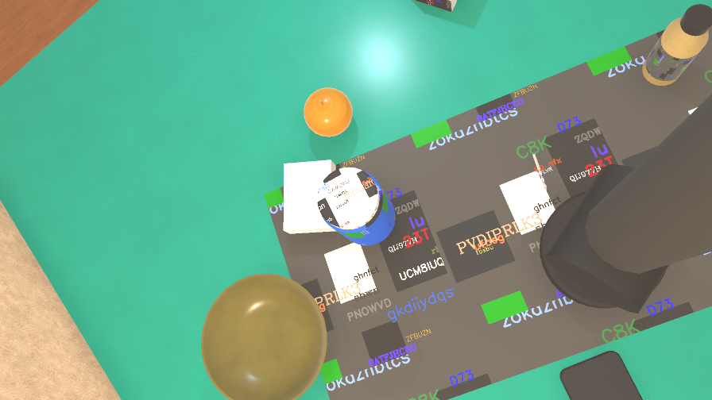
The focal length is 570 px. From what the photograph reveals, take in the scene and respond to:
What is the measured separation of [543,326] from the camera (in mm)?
689

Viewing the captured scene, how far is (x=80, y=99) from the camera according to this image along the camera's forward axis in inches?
35.18

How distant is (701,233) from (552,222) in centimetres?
34.3

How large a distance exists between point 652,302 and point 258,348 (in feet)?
1.60

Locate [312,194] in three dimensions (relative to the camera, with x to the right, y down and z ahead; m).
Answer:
(-0.057, -0.008, 0.752)

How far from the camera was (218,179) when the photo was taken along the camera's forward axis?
0.82 meters

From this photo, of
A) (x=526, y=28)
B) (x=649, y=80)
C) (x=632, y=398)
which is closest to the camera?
(x=632, y=398)

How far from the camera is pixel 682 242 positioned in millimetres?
370

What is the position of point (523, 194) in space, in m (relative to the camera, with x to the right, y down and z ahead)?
(0.214, -0.008, 0.727)

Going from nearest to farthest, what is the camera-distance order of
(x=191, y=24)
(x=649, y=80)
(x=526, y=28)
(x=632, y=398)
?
1. (x=632, y=398)
2. (x=649, y=80)
3. (x=526, y=28)
4. (x=191, y=24)

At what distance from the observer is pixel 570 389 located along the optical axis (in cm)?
66.2

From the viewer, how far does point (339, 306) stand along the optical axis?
744 millimetres

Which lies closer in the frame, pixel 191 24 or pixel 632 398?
pixel 632 398

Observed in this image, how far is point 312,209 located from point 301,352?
0.19 m

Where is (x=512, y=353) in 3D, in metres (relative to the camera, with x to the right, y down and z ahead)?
(0.190, 0.186, 0.690)

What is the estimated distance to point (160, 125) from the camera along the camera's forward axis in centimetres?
85.5

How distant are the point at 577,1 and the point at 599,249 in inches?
15.67

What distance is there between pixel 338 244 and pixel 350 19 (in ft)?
1.08

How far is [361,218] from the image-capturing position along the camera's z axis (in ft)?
2.05

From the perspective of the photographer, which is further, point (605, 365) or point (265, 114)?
point (265, 114)

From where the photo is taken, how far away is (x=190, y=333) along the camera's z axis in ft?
2.55

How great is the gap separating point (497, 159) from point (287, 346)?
1.205 ft
